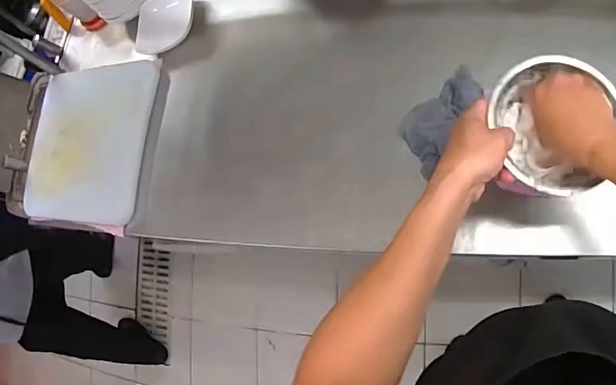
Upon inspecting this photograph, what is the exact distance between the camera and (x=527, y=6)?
0.771 m

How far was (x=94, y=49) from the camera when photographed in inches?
46.36

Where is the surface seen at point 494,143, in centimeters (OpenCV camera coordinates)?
(19.0, -5.1, 47.3)

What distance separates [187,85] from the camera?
1001 millimetres

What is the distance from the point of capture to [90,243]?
2.187 meters

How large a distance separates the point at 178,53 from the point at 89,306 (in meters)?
1.673

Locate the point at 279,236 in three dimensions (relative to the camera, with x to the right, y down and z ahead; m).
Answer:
(-0.052, 0.075, 0.851)

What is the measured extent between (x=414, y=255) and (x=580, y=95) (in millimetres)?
255

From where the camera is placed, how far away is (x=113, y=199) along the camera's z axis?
3.283 feet

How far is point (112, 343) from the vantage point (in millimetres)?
2127

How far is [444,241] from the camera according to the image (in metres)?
0.462

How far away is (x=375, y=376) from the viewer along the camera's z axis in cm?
42.2

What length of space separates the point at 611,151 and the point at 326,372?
13.67 inches

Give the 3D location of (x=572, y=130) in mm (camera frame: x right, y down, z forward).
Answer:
(273, -67, 454)

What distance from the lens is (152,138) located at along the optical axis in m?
1.008

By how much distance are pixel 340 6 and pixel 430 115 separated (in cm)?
32.1
